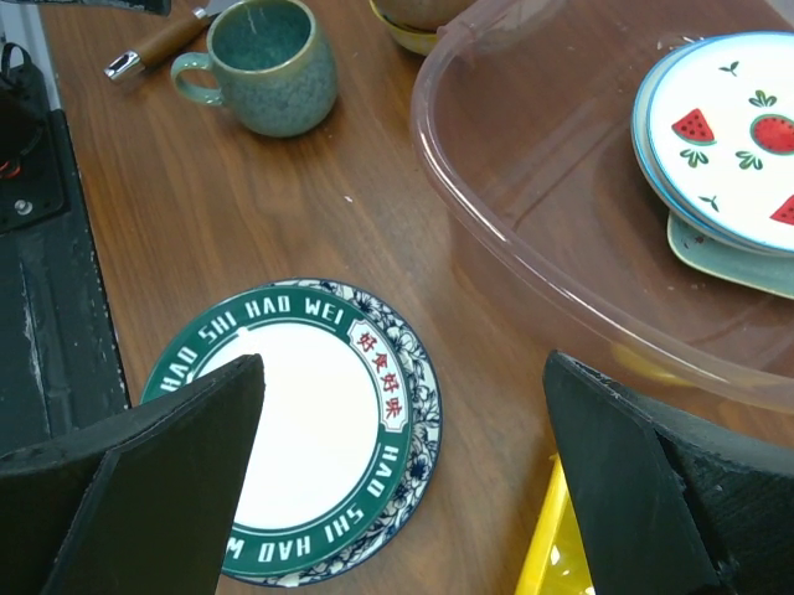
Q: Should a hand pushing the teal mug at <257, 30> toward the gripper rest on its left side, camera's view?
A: yes
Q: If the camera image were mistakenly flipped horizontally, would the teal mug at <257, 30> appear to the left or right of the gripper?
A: right
